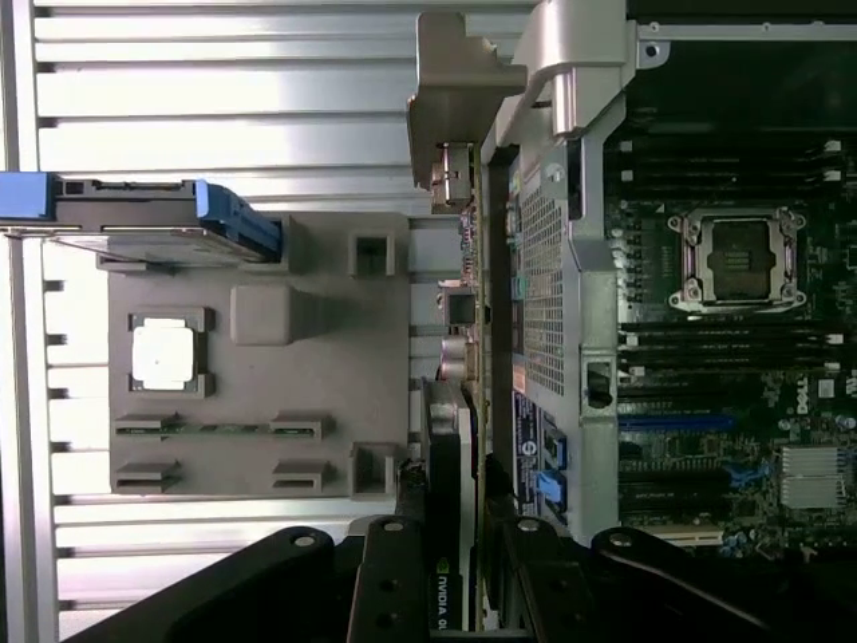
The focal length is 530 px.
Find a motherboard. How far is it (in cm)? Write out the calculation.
Location: (730, 231)
Edge pixels: (731, 137), (731, 556)
Size in pixels = 556 − 137 = 419 px
True size ≈ 30.3 cm
Distance = focal length × true size / size in pixels = 530 × 30.3 / 419 = 38.3 cm
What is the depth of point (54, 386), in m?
0.387
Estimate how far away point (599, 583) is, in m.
0.099
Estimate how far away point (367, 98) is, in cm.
38.8
